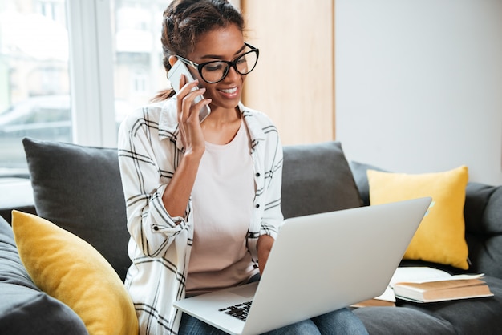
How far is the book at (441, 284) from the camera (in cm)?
191.3
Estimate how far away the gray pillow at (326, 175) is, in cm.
231.8
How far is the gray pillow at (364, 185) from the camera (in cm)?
253.9
